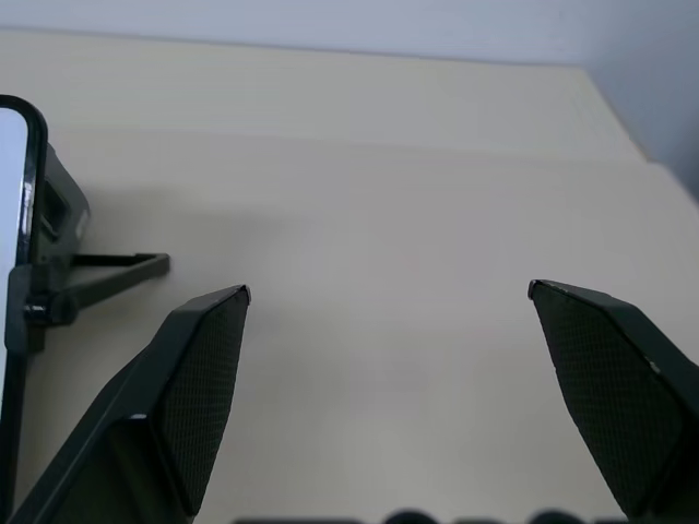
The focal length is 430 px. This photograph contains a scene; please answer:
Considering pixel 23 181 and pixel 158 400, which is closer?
pixel 158 400

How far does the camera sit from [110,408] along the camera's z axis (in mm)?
58

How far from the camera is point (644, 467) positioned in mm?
65

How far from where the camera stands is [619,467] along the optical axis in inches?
2.79

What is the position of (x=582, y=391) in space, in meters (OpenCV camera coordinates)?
(0.045, 0.025, 0.081)

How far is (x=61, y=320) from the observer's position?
0.523 ft

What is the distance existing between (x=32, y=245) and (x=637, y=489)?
0.656 feet

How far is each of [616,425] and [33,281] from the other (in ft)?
0.600

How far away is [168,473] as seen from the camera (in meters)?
0.064

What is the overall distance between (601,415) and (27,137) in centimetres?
21.1

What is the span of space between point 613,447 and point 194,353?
72 millimetres

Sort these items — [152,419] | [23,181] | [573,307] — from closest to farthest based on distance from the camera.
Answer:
[152,419] < [573,307] < [23,181]

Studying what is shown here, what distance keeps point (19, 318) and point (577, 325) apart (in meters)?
0.177

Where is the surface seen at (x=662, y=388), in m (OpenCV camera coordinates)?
(0.046, 0.018, 0.061)

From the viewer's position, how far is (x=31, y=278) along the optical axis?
15.7cm

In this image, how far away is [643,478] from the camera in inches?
2.58

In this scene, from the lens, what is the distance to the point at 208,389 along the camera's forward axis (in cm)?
7.4

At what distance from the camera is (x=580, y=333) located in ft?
0.267

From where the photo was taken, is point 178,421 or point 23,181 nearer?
point 178,421

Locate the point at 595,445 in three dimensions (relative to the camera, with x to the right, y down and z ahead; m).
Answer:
(0.046, 0.034, 0.078)

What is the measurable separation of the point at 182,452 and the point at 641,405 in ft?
0.231

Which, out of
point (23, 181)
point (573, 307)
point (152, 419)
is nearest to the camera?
point (152, 419)
